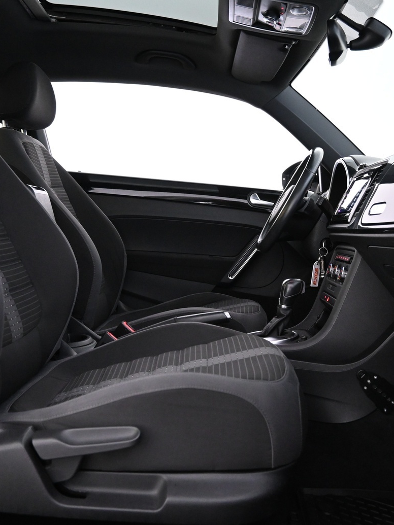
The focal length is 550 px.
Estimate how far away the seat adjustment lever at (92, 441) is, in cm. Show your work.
Edges: (32, 445), (139, 436)
True size ≈ 15.0 cm
Size in the image = sqrt((139 - 32)^2 + (445 - 436)^2) = 107 px
Distance = focal length * true size / size in the image = 550 * 15.0 / 107 = 77.1 cm
